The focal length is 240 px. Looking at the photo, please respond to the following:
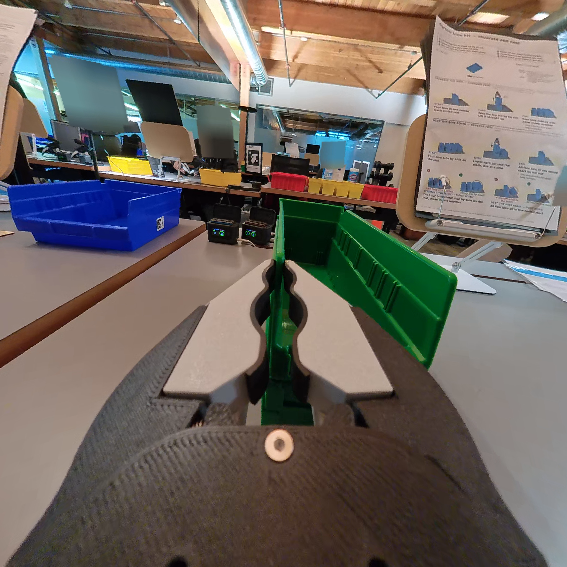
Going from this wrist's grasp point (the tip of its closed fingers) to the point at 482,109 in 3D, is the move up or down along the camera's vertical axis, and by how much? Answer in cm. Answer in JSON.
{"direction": "up", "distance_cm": 33.5}

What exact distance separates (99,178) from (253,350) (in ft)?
7.225

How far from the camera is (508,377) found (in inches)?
11.75

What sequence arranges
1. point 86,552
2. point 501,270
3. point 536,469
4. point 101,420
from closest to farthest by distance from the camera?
point 86,552 → point 101,420 → point 536,469 → point 501,270

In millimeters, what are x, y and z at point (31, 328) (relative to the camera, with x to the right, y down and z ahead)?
(-285, 51, 269)

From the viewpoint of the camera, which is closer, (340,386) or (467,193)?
(340,386)

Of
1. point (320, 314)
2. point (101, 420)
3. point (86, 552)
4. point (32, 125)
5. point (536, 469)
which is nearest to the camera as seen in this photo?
point (86, 552)

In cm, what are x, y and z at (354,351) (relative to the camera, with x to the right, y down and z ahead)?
(2.3, 2.2, 7.6)

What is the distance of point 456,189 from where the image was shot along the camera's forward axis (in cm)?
46.9

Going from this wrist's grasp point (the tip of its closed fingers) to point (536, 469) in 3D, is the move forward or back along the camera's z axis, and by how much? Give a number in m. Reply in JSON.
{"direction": "forward", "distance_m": 0.048}

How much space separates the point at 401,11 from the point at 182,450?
249.43 inches

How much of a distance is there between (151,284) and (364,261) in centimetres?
33.9

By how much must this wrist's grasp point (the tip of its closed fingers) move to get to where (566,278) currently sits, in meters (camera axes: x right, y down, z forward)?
(0.863, -0.002, 0.572)

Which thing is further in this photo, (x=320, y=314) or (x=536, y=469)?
(x=536, y=469)

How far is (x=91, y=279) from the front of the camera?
0.369 metres

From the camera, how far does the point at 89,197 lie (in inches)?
23.94

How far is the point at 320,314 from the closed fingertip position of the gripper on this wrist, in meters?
0.068

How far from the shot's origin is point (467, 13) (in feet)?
10.972

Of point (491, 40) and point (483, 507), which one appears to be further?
point (491, 40)

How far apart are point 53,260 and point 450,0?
518.8cm

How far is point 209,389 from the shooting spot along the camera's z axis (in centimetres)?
6.5

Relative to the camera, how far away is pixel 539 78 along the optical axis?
49.9 cm

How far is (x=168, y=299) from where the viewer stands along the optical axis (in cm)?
36.3

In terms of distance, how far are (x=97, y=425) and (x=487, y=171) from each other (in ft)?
2.164

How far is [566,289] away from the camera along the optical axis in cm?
63.0

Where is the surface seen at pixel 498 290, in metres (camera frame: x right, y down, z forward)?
(0.509, 0.017, 0.562)

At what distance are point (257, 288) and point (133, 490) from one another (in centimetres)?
7.3
